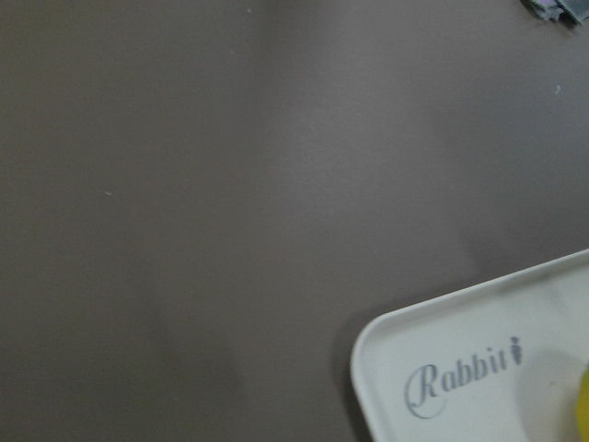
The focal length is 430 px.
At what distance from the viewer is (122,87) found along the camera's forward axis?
29.9cm

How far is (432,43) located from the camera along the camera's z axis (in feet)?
1.18

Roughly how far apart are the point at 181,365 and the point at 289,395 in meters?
0.06

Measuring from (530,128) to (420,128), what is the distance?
9.5 centimetres

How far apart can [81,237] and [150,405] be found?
0.350 feet

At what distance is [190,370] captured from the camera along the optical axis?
240mm

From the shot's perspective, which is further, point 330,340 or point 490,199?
point 490,199

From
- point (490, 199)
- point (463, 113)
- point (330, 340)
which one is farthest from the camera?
point (463, 113)

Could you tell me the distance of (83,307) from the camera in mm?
243

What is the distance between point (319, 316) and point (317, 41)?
8.49 inches

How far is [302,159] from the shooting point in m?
0.30

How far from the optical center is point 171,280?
10.09 inches

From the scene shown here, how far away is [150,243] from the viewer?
262mm

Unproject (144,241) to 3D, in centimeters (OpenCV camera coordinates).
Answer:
(-9.2, 1.1, 26.2)

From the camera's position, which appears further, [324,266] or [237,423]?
[324,266]

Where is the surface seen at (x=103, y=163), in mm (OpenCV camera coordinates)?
(-123, -39, 276)

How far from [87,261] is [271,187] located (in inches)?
4.78

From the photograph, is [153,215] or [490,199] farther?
[490,199]

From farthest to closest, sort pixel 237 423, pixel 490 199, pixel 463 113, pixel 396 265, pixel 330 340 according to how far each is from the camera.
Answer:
1. pixel 463 113
2. pixel 490 199
3. pixel 396 265
4. pixel 330 340
5. pixel 237 423

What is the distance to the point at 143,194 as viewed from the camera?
273mm

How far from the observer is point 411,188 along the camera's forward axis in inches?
11.99

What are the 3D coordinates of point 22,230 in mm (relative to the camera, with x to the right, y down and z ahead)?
(-162, 4, 254)

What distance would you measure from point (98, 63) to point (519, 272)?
1.054 ft
